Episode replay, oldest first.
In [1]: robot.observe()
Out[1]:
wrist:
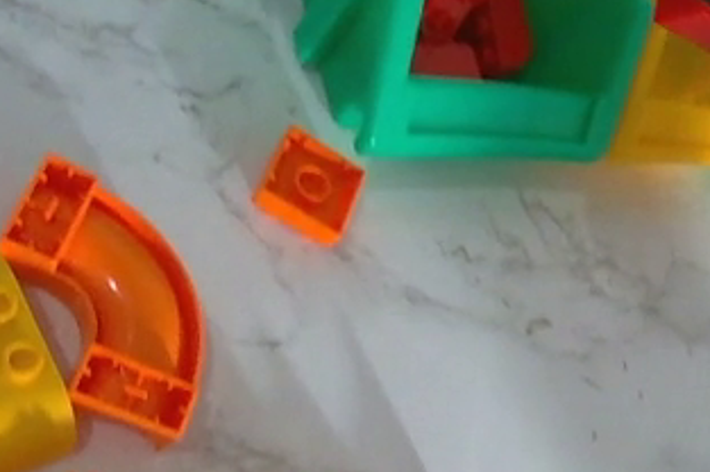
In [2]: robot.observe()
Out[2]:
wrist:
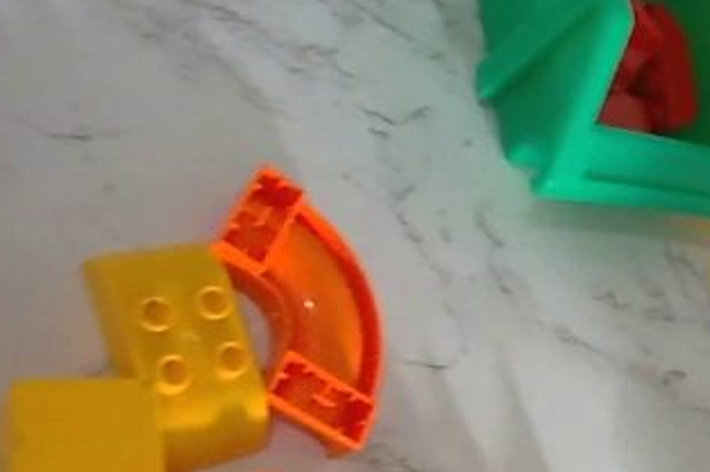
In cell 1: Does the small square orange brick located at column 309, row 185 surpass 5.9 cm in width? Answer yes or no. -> No.
